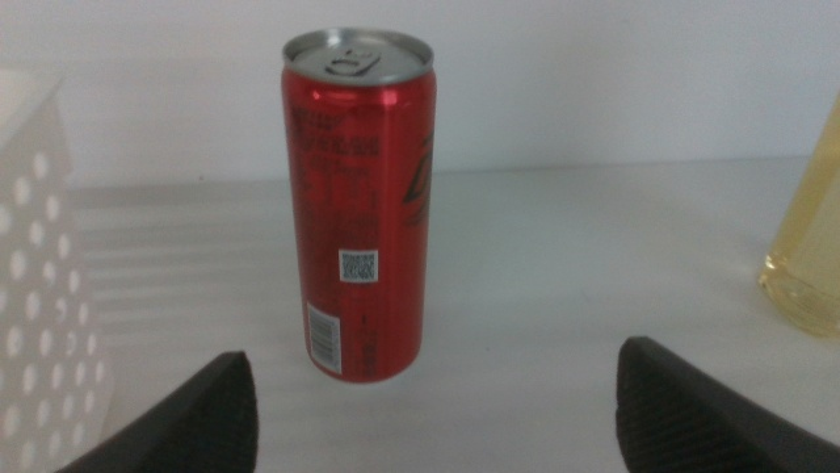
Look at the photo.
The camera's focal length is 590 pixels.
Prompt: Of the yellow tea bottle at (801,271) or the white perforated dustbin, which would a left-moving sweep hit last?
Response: The white perforated dustbin

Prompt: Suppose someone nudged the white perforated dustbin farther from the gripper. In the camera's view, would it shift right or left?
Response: Left

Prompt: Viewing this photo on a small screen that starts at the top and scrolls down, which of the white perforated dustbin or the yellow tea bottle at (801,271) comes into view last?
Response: The white perforated dustbin

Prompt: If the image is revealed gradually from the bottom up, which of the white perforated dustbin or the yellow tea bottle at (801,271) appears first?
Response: The white perforated dustbin

